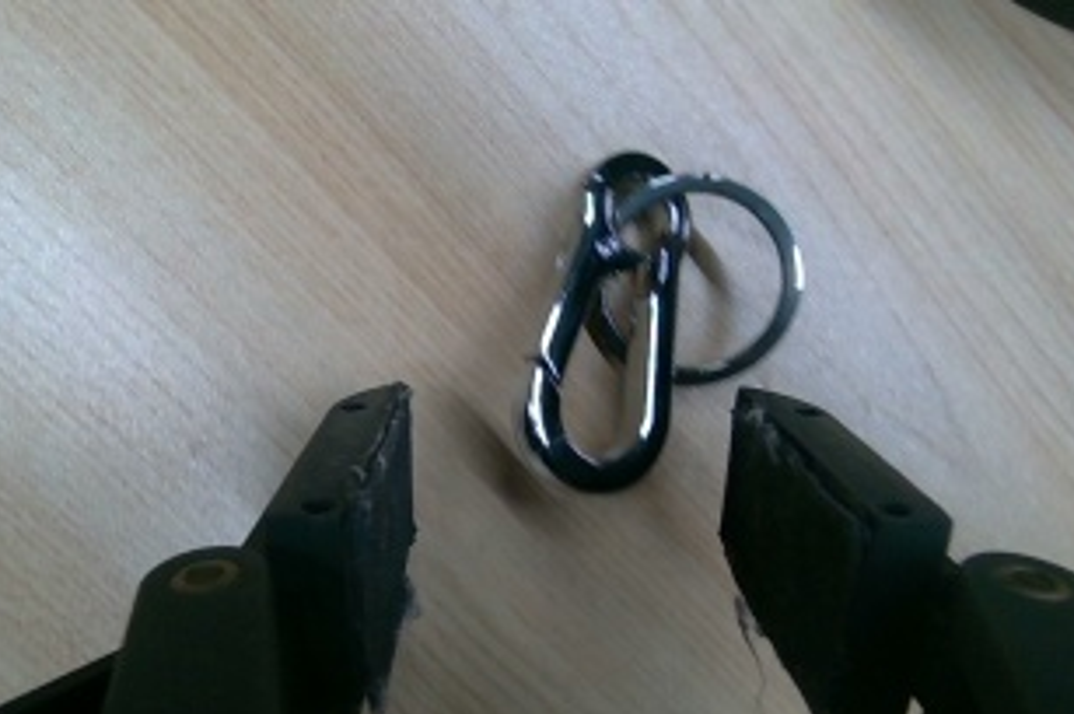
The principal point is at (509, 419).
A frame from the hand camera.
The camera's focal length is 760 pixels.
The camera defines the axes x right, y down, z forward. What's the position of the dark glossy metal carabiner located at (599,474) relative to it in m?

(0.013, 0.008, 0.109)

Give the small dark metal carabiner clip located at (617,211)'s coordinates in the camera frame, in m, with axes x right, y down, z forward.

(0.015, -0.029, 0.108)

